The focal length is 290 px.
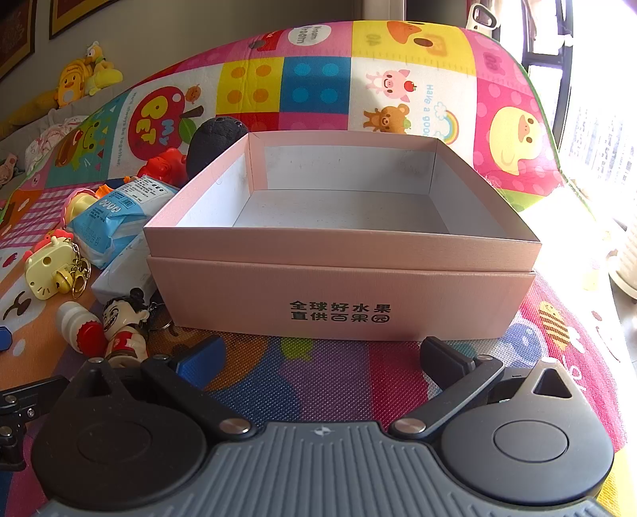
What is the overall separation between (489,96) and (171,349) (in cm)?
51.2

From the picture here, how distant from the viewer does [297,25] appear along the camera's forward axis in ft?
2.937

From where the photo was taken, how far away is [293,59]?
1.179 feet

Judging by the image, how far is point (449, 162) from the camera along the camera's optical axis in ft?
0.745

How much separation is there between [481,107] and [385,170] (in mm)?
244

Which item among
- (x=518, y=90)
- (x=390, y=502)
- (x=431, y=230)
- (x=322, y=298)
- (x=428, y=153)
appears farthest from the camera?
(x=518, y=90)

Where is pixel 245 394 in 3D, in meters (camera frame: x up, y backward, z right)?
(-0.061, -0.131, -0.037)

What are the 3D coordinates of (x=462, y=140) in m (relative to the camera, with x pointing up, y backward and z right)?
(0.194, -0.382, 0.212)

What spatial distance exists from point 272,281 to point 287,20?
1259 millimetres

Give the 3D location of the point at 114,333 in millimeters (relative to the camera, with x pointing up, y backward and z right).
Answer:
(-34, -124, -107)

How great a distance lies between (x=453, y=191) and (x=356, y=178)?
109mm

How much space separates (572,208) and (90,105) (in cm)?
163.3

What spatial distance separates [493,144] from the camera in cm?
38.2

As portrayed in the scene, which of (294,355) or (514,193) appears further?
(514,193)

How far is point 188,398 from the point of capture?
0.065m

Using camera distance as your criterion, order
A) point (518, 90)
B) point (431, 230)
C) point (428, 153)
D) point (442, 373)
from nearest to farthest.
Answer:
point (442, 373), point (431, 230), point (428, 153), point (518, 90)

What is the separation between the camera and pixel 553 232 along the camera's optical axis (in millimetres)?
312

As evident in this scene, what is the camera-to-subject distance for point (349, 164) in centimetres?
29.2

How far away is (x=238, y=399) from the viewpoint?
0.129 meters

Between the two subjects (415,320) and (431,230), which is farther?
(431,230)

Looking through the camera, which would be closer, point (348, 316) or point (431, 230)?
point (348, 316)

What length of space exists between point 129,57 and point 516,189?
5.154 ft

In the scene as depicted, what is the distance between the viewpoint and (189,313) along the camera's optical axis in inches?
5.93
